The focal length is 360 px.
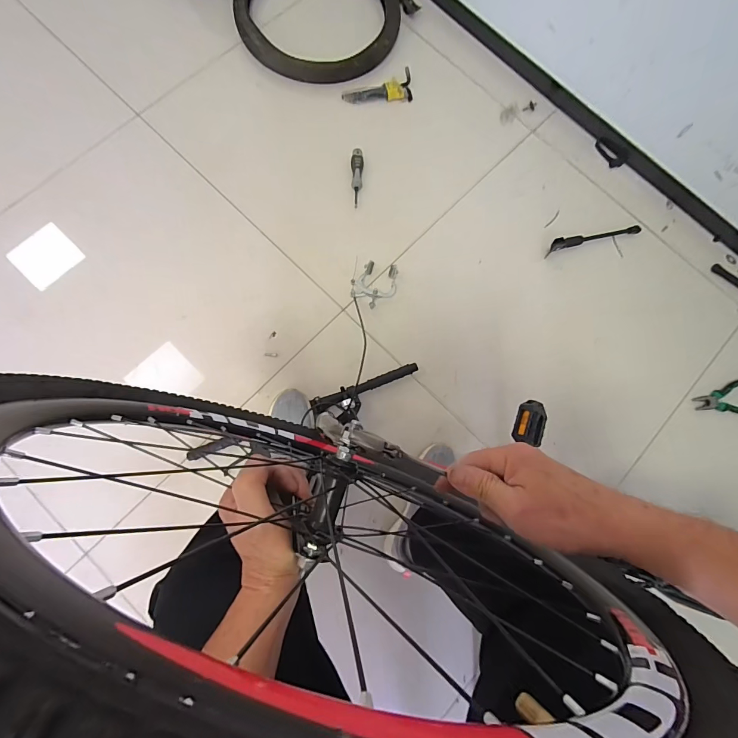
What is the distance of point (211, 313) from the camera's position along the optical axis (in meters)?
0.908

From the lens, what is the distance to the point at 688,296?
0.969 meters

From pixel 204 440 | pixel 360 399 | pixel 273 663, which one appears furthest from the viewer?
pixel 360 399

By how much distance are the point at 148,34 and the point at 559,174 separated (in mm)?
1336

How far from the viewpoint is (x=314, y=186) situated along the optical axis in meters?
0.972

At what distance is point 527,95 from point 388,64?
40.6cm

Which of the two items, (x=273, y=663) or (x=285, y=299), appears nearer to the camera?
(x=273, y=663)

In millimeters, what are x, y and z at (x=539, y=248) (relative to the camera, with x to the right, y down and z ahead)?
(463, -328, 991)

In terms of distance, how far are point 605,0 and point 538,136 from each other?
0.276m

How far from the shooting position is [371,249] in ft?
3.212

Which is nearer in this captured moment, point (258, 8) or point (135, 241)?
point (135, 241)

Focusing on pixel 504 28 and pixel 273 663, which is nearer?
pixel 273 663

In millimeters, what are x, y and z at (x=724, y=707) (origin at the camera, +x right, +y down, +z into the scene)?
(145, 139, 149)

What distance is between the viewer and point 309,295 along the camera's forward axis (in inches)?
36.88

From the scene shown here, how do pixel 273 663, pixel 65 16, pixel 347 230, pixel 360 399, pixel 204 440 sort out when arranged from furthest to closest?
pixel 65 16
pixel 347 230
pixel 360 399
pixel 204 440
pixel 273 663

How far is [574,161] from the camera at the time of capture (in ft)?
3.373

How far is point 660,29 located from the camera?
806mm

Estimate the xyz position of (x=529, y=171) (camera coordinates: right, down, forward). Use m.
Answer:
(0.449, -0.553, 1.019)

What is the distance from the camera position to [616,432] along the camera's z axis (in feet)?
3.074

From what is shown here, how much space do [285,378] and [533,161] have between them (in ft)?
2.982

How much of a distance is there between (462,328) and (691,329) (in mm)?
610

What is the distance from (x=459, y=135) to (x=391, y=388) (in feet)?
2.416

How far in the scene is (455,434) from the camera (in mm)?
922
